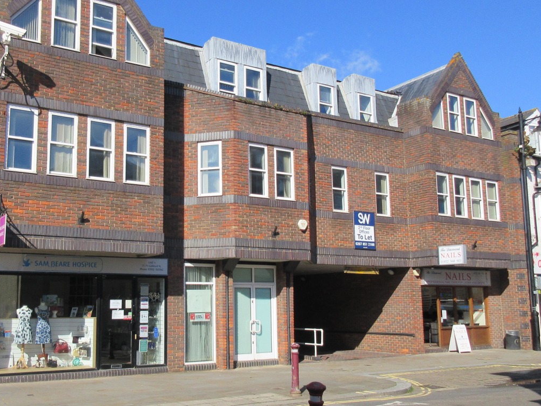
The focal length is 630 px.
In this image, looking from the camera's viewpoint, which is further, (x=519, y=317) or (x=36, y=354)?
(x=519, y=317)

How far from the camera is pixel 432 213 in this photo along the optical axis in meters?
21.0

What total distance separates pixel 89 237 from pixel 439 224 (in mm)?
11982

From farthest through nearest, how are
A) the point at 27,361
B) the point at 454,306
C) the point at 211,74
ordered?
the point at 454,306
the point at 211,74
the point at 27,361

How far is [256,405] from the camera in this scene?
37.1 ft

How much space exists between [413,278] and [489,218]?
14.1 feet

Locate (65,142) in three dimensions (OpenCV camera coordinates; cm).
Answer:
(-476, -141, 1426)

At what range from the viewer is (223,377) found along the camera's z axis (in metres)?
14.7

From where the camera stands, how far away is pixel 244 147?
16.9 metres

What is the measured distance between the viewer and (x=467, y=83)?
920 inches

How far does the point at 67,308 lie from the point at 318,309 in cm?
1184

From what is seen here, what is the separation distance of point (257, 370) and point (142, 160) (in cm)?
615

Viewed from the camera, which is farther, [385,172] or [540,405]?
[385,172]

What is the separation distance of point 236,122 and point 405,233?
772 centimetres

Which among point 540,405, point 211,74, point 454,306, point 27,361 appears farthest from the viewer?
point 454,306

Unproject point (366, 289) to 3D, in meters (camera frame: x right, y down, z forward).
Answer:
(3.35, 3.04, 22.37)

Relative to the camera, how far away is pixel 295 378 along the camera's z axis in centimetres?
1232

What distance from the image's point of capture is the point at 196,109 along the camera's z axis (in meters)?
17.1

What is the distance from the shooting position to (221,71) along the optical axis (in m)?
19.2

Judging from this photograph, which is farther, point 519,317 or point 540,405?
point 519,317

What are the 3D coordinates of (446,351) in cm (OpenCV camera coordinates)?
(590, 501, 2167)

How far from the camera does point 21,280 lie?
45.9 ft

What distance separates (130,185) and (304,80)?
29.6ft
